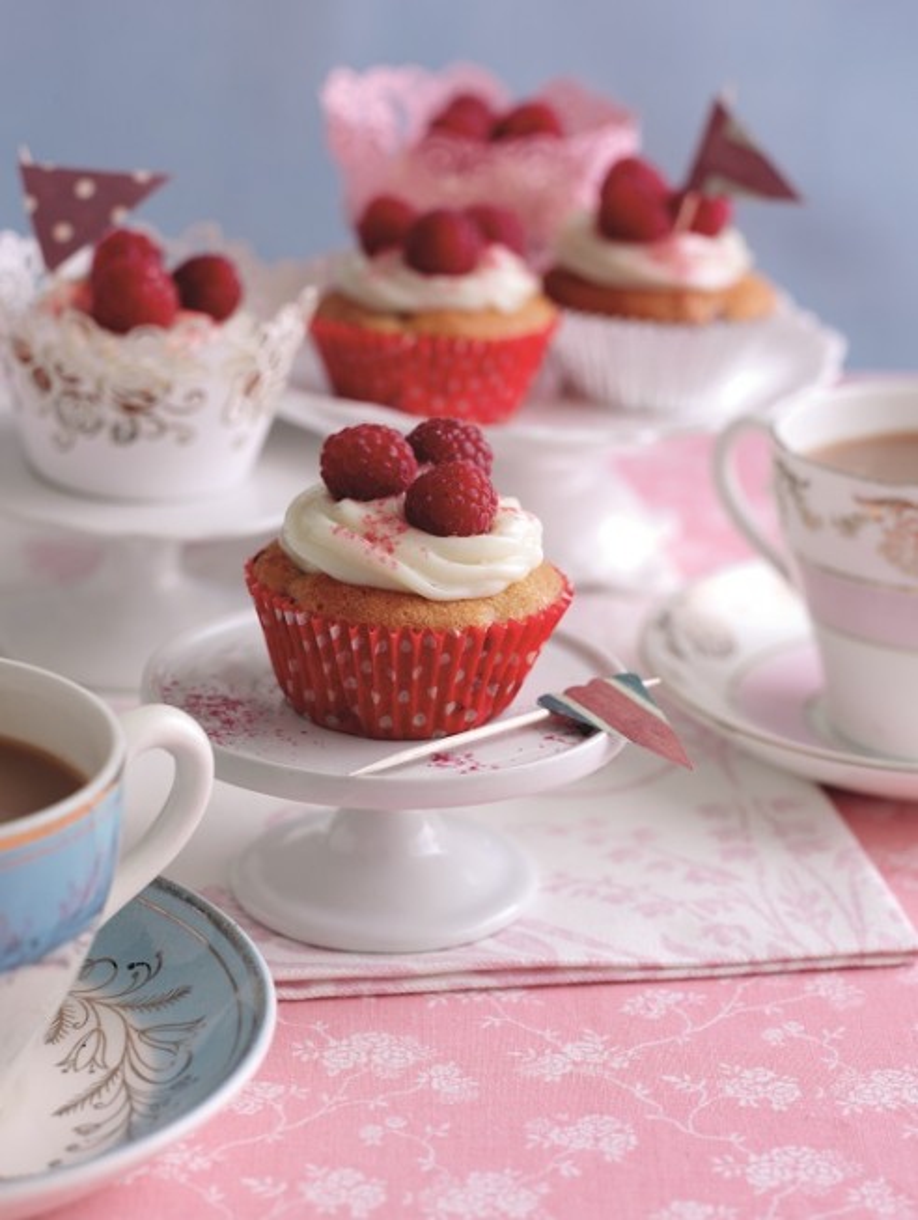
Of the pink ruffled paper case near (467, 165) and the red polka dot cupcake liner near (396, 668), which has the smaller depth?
The red polka dot cupcake liner.

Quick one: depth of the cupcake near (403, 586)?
About 65.8 cm.

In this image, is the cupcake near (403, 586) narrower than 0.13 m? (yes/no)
Yes.

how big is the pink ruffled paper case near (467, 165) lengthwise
About 10.8 cm.

